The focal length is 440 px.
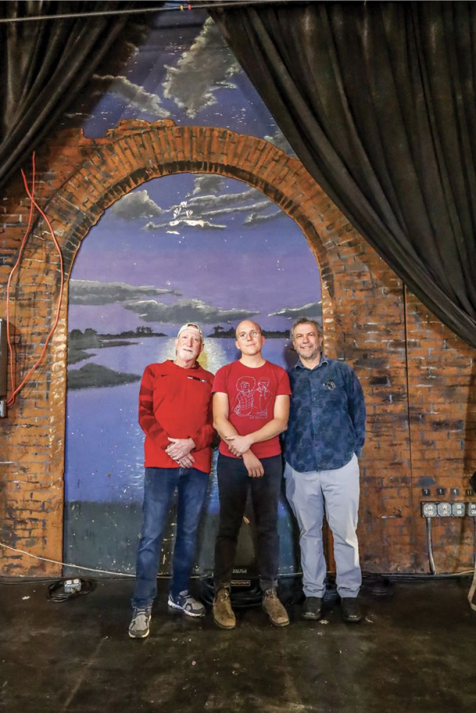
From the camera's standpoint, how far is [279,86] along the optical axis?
10.0 feet

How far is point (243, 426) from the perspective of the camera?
2615mm

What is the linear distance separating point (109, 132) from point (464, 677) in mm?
3942

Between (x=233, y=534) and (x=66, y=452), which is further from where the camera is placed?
(x=66, y=452)

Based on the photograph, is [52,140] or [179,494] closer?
[179,494]

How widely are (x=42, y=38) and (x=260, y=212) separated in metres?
1.96

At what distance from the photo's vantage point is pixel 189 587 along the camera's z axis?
2.81 m

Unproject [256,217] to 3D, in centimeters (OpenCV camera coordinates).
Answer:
(13, -103, 330)

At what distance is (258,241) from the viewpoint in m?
3.30

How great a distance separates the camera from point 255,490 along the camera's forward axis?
2600 mm

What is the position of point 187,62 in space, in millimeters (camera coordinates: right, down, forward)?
(-380, -2220, 3359)

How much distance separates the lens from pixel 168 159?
3299mm

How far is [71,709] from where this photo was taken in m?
1.82

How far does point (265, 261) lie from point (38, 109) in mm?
1911

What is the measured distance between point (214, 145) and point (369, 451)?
249 centimetres

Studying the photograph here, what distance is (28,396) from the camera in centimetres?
320

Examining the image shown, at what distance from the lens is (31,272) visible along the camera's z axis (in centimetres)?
328

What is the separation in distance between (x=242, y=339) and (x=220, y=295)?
0.70 meters

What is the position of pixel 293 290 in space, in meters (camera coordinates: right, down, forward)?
(0.41, -0.48, 3.26)

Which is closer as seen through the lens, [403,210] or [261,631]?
[261,631]

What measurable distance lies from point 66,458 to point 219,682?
1.82 meters
